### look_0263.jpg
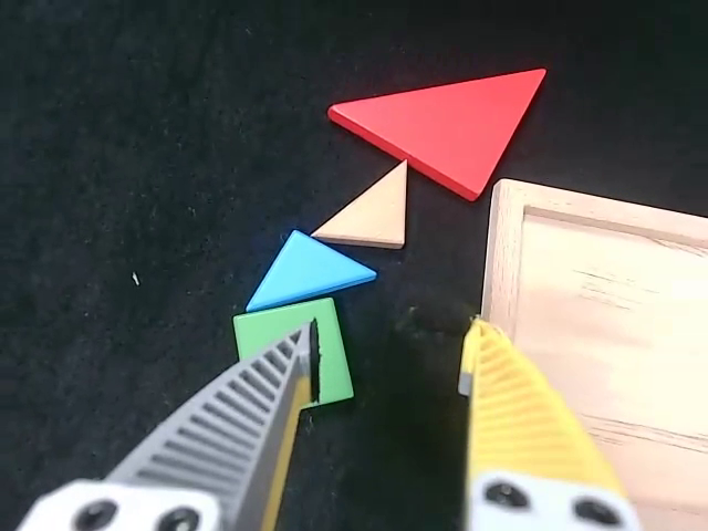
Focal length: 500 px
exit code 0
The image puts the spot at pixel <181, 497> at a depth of 7.2 cm.
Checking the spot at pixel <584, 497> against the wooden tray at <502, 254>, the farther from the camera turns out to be the wooden tray at <502, 254>.
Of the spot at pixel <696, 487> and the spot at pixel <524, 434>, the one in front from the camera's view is the spot at pixel <524, 434>.
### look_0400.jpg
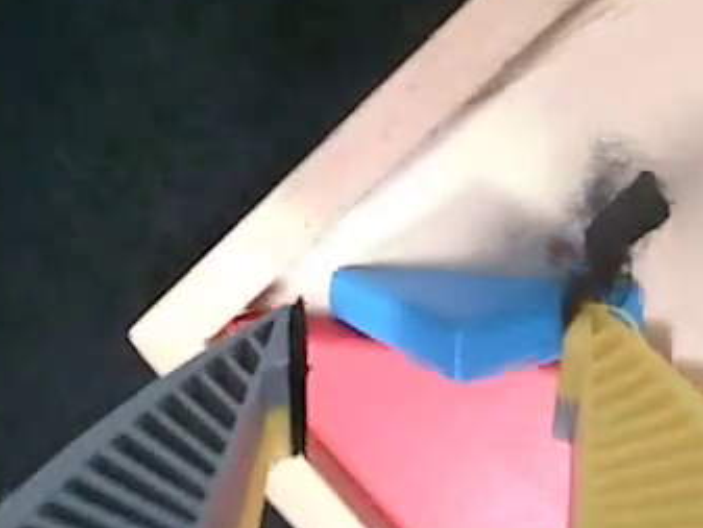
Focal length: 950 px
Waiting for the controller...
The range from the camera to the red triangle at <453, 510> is 14.9 cm.
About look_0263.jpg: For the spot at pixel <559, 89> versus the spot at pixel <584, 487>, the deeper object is the spot at pixel <559, 89>.
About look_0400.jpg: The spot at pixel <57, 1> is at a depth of 14.3 cm.
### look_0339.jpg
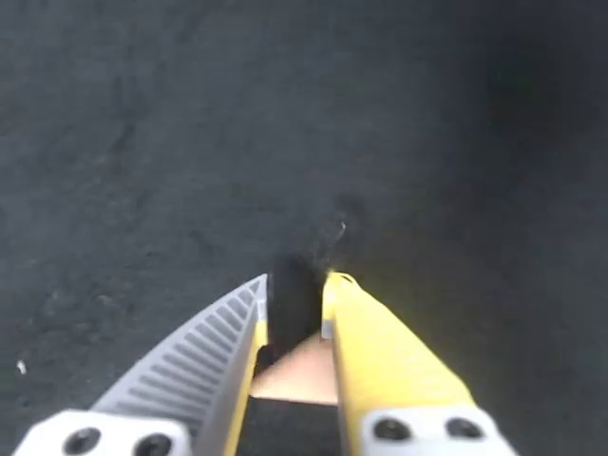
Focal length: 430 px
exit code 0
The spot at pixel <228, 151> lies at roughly 12.2 cm from the camera.
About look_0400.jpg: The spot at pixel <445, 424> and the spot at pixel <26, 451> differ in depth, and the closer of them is the spot at pixel <445, 424>.
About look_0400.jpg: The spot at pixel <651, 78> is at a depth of 12.5 cm.
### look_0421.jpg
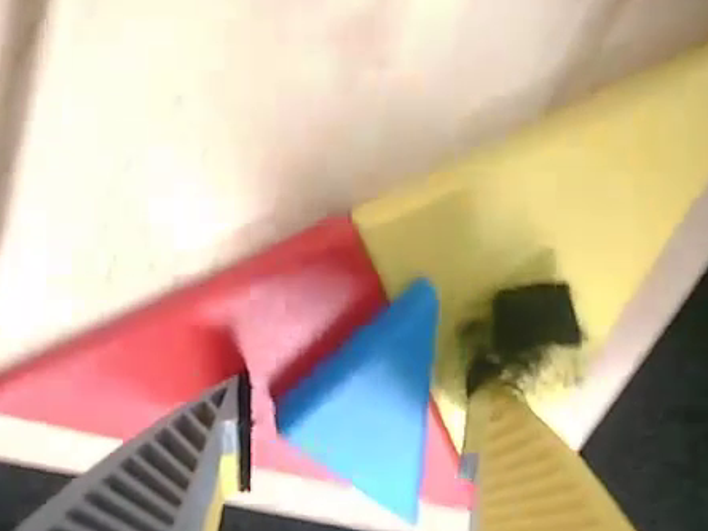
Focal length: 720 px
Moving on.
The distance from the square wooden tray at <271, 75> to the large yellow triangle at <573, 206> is 5.1 cm.
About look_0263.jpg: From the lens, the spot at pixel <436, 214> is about 19.7 cm away.
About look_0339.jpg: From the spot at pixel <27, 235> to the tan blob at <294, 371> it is 8.4 cm.
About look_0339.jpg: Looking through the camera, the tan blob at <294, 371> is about 12.9 cm away.
